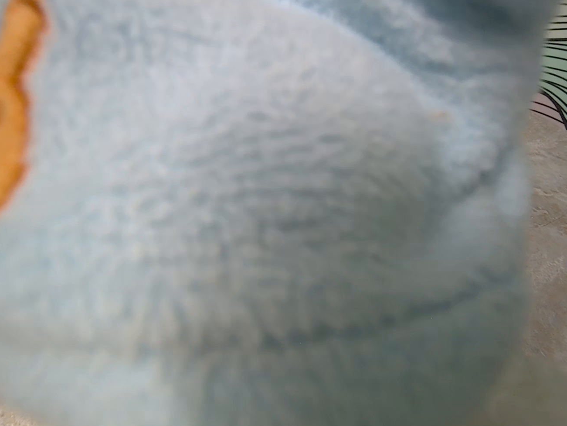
Which is more close to camera, the spot at pixel (565,334) or the spot at pixel (562,237)?
spot at pixel (565,334)
Which is more close to camera, the spot at pixel (552,393) or the spot at pixel (539,116)?
spot at pixel (552,393)
Camera-wise, the spot at pixel (381,33) or the spot at pixel (533,296), which is closer?
spot at pixel (381,33)
How far back from the lens is the spot at pixel (318,7), in meters? Just the number.
0.060
Compute the norm of the vector from the spot at pixel (381,33) to the spot at pixel (552,393). Give it in meters. Just the number.
0.246
Roughly how far is the spot at pixel (318,7) from the spot at pixel (539,116) in the actual scene, in meters? Just the number.
0.490
what's the real distance the spot at pixel (533,296) to the spot at pixel (562,237)
Give it in meters. Just the number.
0.082
